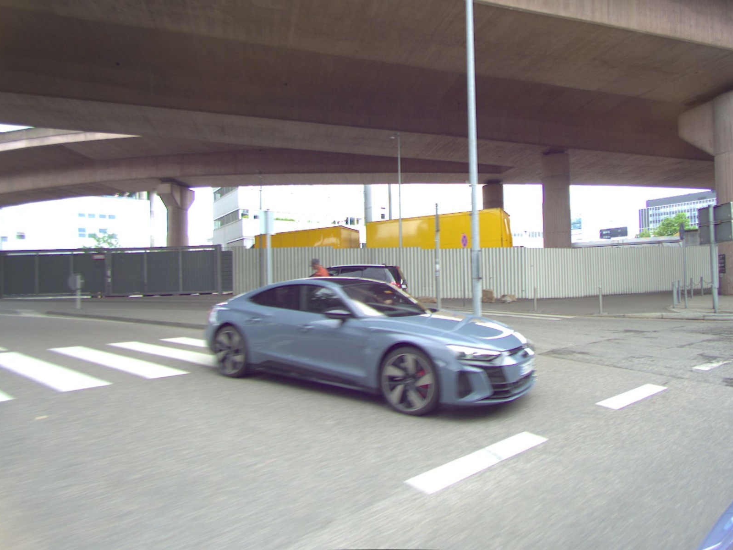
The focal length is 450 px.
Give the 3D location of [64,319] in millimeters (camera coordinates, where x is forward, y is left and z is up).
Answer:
(14062, 9015, -1278)

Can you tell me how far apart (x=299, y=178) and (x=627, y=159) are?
27769 mm

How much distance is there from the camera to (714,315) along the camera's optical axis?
45.3 ft

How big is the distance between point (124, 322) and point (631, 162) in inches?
1499

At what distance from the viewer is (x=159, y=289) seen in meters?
24.4

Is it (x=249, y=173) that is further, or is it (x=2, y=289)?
(x=249, y=173)

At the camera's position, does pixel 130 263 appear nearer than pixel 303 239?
Yes

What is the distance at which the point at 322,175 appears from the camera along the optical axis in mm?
40644

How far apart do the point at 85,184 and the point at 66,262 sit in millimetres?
23169

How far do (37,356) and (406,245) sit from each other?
56.1 ft

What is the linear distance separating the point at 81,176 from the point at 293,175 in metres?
20.1

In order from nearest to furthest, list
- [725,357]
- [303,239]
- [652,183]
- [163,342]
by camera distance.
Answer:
1. [725,357]
2. [163,342]
3. [303,239]
4. [652,183]

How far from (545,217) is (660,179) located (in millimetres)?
18184

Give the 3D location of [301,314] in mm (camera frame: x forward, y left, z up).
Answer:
(5817, 818, -477)

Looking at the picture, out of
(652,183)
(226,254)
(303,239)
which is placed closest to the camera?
(226,254)

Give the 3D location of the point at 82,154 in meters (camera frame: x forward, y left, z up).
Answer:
(41.88, 25.42, 10.43)

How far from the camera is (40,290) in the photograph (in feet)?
81.1

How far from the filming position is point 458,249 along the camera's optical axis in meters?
22.7

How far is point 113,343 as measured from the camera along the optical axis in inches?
364

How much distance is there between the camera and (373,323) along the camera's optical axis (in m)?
5.11

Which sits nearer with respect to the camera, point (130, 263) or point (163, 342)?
point (163, 342)

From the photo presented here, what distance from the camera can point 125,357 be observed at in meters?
7.85

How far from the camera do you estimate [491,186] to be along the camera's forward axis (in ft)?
134
